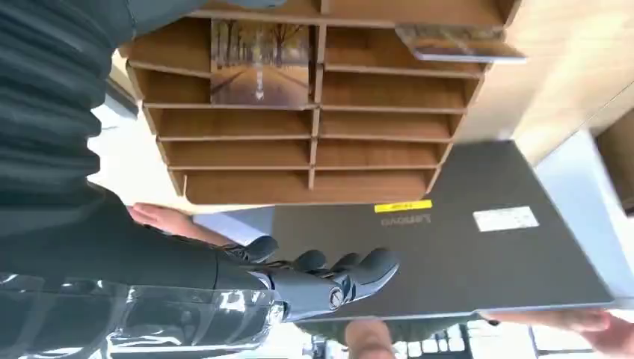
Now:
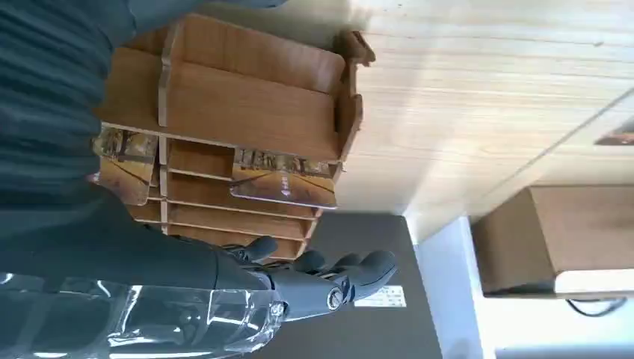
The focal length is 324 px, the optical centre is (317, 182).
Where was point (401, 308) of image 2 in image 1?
[532, 229]
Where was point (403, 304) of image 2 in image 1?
[534, 224]
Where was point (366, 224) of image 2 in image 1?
[472, 152]
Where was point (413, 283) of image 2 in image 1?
[541, 202]
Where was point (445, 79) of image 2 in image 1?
out of view
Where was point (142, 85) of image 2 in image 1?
out of view
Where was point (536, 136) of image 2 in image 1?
out of view
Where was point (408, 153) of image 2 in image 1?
[531, 50]
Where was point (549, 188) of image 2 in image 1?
out of view
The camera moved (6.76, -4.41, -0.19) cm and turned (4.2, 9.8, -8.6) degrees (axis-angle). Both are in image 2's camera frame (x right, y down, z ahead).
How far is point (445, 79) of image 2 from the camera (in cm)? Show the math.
Same point in image 1: out of view, so can't triangulate
Depth by eye ≈ 24.4 cm
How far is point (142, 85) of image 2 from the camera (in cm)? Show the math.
Same point in image 1: out of view, so can't triangulate
Depth by eye ≈ 17.3 cm
